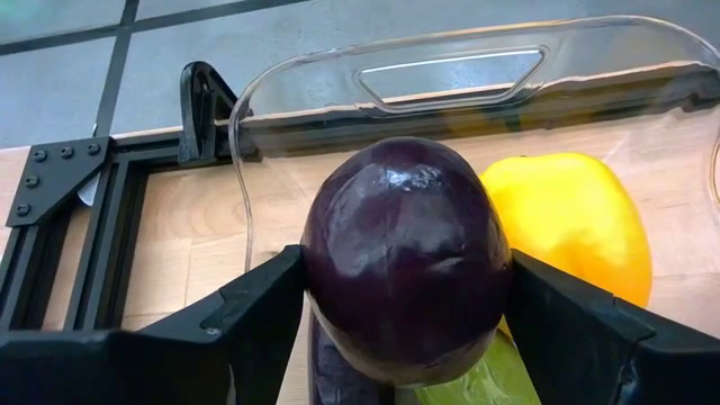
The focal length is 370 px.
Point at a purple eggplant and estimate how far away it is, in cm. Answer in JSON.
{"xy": [405, 270], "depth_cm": 8.7}
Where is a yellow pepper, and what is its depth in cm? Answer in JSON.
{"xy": [574, 219], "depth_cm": 14.0}
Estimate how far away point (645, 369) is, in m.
0.055
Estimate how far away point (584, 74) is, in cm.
22.9
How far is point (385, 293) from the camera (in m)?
0.088
